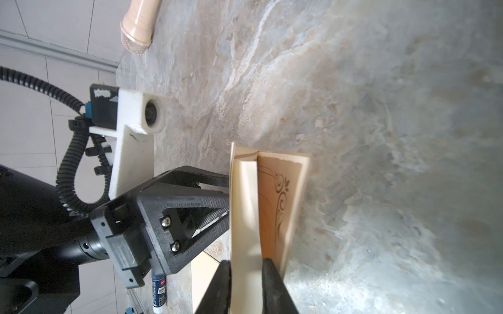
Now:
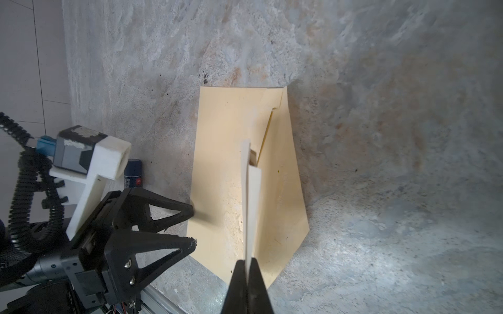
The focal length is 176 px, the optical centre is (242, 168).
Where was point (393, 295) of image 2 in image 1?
out of view
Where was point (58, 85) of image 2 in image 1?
hidden
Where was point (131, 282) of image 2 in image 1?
moved
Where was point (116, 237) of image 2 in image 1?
moved
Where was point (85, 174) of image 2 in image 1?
moved
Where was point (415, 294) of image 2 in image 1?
out of view
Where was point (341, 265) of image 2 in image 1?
out of view
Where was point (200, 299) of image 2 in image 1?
out of view
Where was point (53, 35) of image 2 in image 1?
hidden
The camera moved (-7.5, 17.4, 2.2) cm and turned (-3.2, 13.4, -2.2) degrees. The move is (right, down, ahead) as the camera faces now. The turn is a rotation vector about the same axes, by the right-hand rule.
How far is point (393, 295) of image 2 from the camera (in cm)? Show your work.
Same point in image 1: out of view, so can't triangulate
Estimated depth ≈ 13.3 cm
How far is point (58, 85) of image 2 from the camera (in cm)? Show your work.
Same point in image 1: hidden, so can't triangulate
Estimated depth ≈ 51.6 cm
